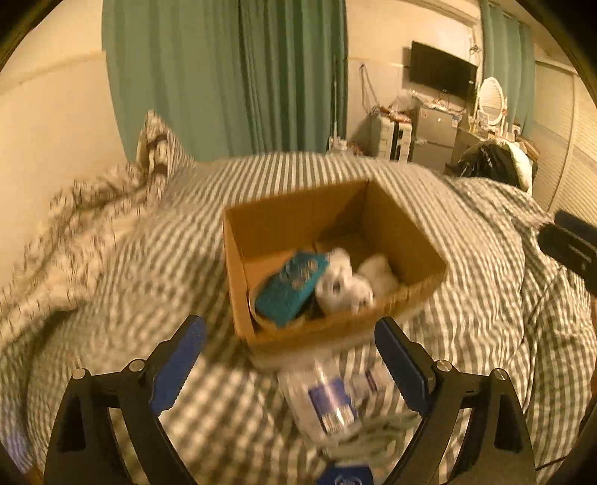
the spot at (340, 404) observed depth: 172 mm
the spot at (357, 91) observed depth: 1602 mm
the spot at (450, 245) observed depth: 340 mm
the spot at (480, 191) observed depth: 471 mm
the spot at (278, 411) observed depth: 204 mm
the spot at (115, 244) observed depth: 345 mm
